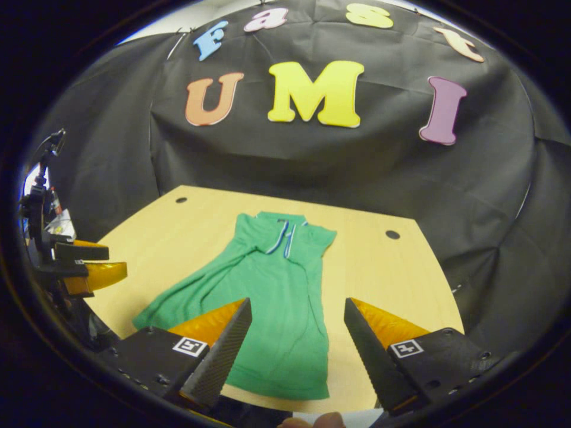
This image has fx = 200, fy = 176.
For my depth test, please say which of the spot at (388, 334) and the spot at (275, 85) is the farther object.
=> The spot at (275, 85)
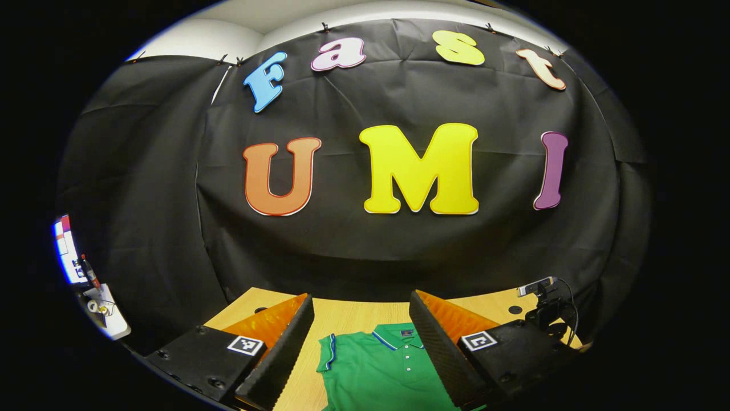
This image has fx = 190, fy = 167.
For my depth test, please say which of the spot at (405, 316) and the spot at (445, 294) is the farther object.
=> The spot at (445, 294)
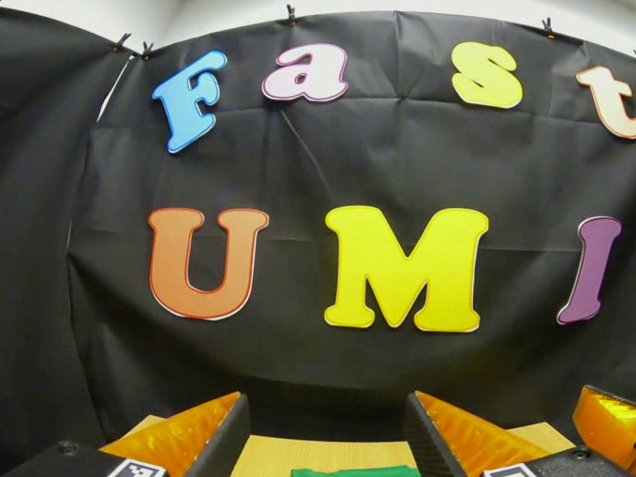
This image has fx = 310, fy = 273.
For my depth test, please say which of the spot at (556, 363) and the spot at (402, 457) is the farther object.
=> The spot at (556, 363)
